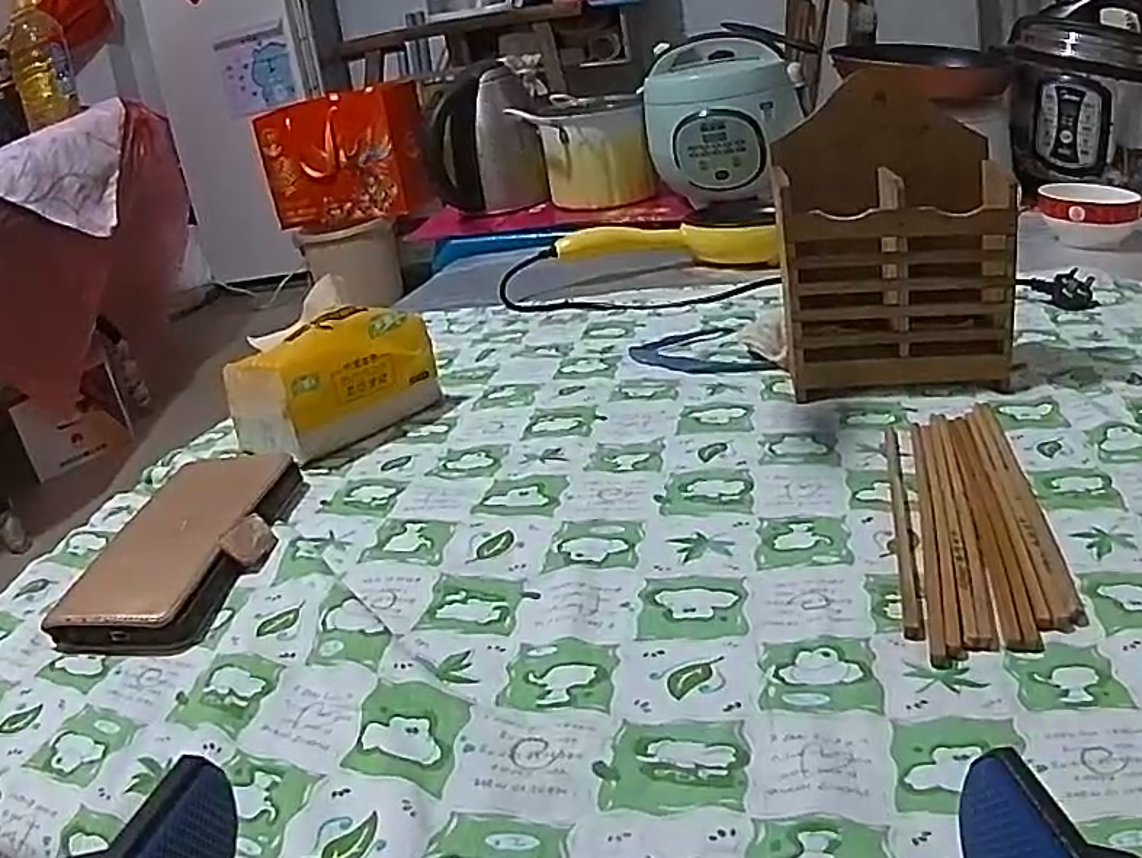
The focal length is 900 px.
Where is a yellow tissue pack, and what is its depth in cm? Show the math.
Location: (361, 370)
Endpoints: (233, 418), (430, 346)
Span in pixels = √((430 - 233)² + (418 - 346)²) = 210 px
Real span ≈ 14.0 cm
Depth = focal length × real span / span in pixels = 900 × 14.0 / 210 = 60.0 cm
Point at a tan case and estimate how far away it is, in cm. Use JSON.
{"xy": [166, 573], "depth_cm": 39.7}
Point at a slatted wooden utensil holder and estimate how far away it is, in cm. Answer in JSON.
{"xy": [892, 205], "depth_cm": 49.3}
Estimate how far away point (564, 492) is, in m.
0.463
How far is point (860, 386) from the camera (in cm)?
54.6
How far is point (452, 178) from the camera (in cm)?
123.7
